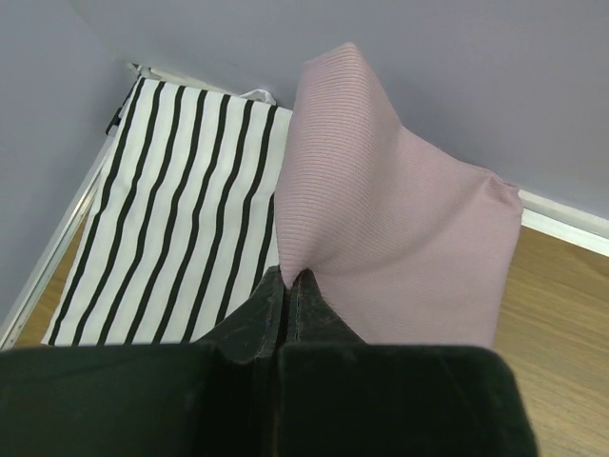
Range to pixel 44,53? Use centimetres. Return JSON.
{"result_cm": 27.8}
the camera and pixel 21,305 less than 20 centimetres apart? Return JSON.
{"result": false}
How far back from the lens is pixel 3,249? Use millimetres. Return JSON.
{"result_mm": 305}
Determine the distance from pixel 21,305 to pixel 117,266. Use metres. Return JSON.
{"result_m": 0.118}
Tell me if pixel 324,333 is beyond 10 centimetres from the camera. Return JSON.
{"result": false}
